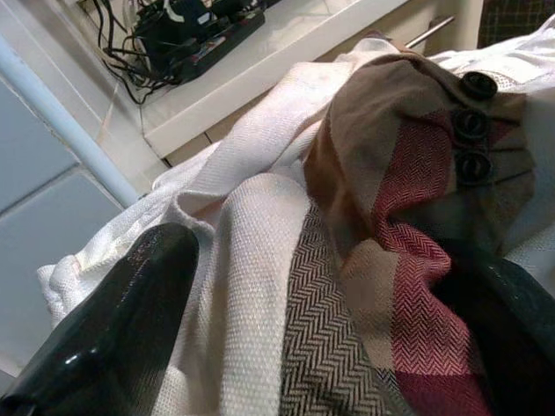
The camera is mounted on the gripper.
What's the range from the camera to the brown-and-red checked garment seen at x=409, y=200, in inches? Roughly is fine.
3 in

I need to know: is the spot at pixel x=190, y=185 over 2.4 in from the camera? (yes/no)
Yes

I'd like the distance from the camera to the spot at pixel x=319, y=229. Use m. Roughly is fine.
0.08 m

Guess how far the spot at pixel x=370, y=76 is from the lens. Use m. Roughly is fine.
0.10 m

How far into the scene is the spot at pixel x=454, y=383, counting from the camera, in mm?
68 mm

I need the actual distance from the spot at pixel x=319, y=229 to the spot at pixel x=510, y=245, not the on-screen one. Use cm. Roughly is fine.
5 cm

